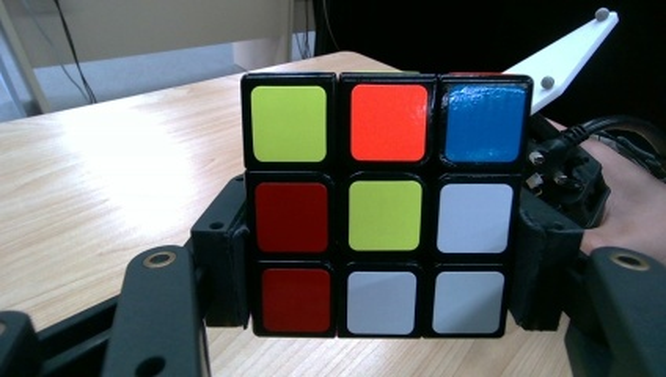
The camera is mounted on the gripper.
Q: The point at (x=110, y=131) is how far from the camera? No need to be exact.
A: 36 cm.
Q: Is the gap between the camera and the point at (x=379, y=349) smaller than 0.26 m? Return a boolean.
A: True
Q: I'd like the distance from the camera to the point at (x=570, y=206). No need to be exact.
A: 18 cm.
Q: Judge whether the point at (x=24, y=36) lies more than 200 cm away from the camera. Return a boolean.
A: False
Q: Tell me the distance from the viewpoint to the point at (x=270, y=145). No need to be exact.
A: 8 cm.
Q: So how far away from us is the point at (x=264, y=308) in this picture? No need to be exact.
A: 8 cm.
